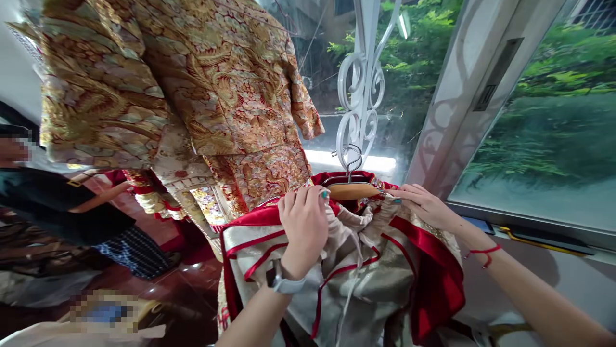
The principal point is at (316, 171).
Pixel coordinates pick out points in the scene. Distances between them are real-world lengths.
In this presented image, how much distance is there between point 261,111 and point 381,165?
0.956m

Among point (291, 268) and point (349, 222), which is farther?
point (349, 222)

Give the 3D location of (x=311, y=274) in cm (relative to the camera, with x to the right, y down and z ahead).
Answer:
(-1.1, 28.2, 31.9)

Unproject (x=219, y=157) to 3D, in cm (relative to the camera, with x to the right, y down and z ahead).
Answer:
(-25.9, -5.1, 41.2)

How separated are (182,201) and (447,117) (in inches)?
37.42

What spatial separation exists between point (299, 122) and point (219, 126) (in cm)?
31.2

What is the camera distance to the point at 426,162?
56.8 centimetres

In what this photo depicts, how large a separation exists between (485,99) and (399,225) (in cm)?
48.1

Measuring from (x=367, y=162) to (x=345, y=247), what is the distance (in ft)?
2.956

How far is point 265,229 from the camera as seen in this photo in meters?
0.258

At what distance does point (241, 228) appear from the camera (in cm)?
25.3

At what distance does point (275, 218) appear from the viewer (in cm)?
25.5

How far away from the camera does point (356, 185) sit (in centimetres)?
28.0

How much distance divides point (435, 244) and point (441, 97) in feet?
1.643

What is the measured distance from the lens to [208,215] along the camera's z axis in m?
0.590

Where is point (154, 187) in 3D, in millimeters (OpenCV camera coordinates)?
(-566, 74, 538)

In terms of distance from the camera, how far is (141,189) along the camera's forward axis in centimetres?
49.1

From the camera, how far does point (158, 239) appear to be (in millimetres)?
1622

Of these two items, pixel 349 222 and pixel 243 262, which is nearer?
pixel 243 262

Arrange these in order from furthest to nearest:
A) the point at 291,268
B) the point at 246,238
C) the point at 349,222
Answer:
the point at 349,222 → the point at 246,238 → the point at 291,268

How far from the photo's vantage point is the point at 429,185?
61.3 centimetres

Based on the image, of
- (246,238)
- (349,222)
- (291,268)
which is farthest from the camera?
(349,222)
